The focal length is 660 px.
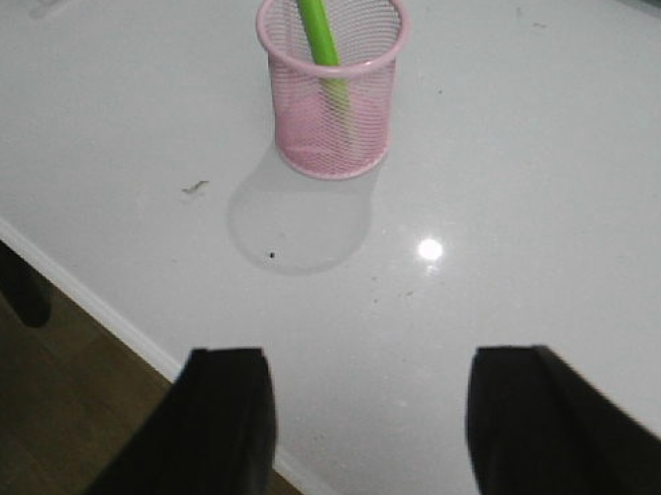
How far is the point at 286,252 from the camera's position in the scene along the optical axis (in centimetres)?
41.7

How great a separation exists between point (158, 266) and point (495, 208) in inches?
8.66

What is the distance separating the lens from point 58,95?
1.606 feet

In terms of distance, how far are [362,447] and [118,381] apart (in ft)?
3.156

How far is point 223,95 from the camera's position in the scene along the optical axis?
49.1cm

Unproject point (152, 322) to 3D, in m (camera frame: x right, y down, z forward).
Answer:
(-0.104, 0.043, 0.392)

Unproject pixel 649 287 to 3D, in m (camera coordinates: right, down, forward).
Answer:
(0.197, 0.025, 0.404)

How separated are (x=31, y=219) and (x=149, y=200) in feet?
0.239

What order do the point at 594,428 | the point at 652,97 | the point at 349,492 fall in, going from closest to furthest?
1. the point at 594,428
2. the point at 349,492
3. the point at 652,97

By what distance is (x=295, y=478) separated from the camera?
34.5 centimetres

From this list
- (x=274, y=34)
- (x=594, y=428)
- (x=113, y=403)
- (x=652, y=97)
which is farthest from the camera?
(x=113, y=403)

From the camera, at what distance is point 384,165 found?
0.455 meters

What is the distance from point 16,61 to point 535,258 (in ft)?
1.339

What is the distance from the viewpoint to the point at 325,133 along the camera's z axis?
1.344 feet

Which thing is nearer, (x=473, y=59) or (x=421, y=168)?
(x=421, y=168)

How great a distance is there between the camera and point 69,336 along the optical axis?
4.157 ft

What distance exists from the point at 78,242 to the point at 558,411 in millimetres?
379

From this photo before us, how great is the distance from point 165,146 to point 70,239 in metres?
0.091

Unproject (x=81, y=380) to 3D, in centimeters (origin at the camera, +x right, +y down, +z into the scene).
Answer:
(-44.6, 23.7, 122.0)

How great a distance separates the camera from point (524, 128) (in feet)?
1.558

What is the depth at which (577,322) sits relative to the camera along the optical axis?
0.391 metres

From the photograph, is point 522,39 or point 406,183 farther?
point 522,39
